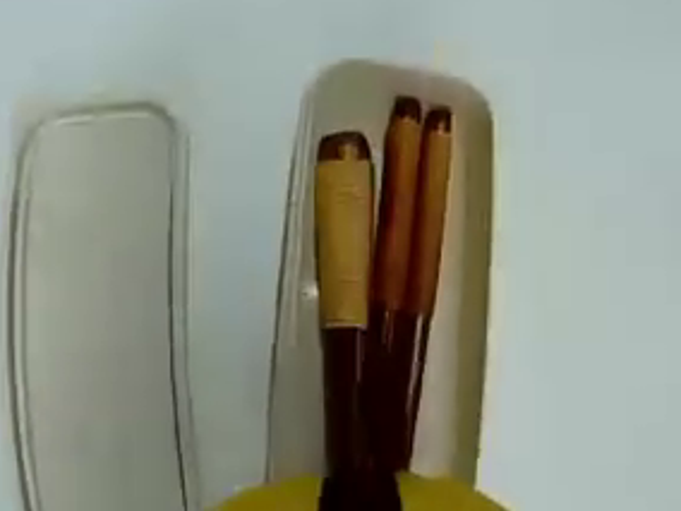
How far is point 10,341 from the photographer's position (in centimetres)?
12.3

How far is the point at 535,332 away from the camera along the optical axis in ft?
0.482

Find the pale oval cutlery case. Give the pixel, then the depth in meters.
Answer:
(463, 289), 0.131 meters

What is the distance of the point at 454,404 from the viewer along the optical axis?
12.5 centimetres

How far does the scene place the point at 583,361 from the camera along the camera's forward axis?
148 mm

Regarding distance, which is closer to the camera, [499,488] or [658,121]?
[499,488]

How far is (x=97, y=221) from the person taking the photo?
0.434ft

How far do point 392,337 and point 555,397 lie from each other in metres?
0.061

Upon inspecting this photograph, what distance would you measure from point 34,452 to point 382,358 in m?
0.103

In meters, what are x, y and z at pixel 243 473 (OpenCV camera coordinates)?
(-0.027, 0.059, 0.127)

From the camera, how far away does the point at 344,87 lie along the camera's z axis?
0.149 metres

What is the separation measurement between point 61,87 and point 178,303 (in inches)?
3.15

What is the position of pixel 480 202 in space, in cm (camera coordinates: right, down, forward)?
(3.9, -1.5, 13.5)

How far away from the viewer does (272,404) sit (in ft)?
0.431

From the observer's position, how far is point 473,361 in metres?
0.126

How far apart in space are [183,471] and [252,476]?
0.019 metres

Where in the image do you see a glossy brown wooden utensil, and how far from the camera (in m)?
(341, 387), 0.123 m
